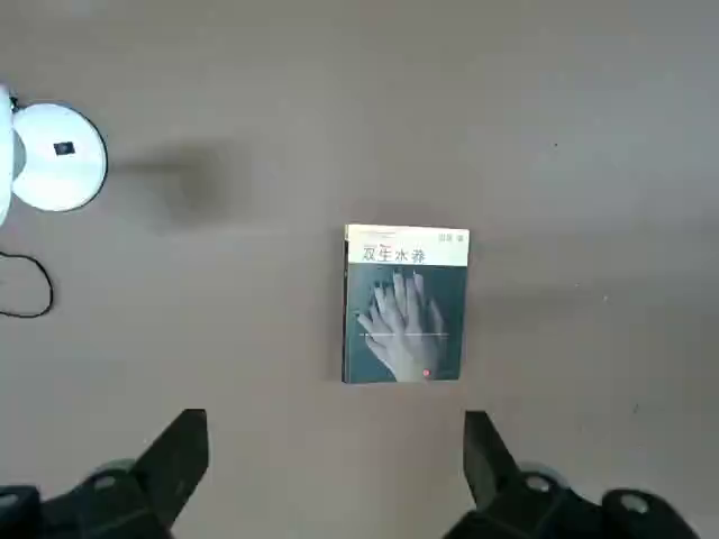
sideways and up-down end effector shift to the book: right: 60mm, up: 1mm
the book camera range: 581mm
